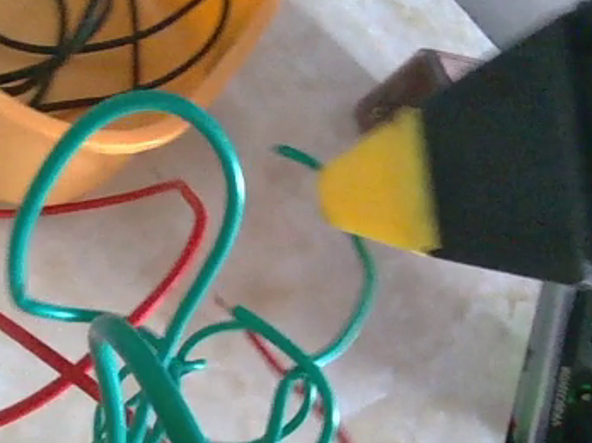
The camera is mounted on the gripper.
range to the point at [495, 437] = 33.3 centimeters
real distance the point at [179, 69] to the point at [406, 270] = 15.2 centimeters
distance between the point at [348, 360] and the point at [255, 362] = 5.1 centimeters
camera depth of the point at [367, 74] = 40.5 centimeters
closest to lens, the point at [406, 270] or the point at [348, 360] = The point at [348, 360]
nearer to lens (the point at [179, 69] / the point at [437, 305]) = The point at [179, 69]
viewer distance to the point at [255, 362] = 26.5 centimeters
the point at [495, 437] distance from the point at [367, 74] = 21.4 centimeters
